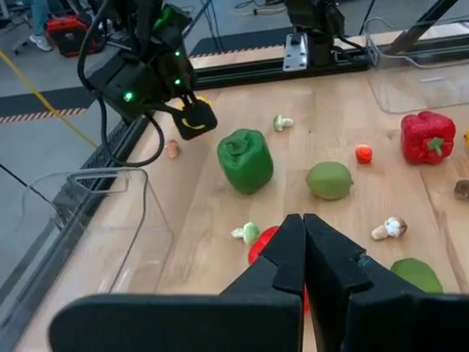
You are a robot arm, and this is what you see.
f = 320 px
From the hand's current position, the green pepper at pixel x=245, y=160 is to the left.
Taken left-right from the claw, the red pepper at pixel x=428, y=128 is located 0.195 meters to the right.
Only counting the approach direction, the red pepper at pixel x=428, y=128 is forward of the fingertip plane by 0.321 meters.
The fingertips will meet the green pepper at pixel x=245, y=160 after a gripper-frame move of 0.048 meters to the left, 0.065 meters down and 0.307 meters forward.
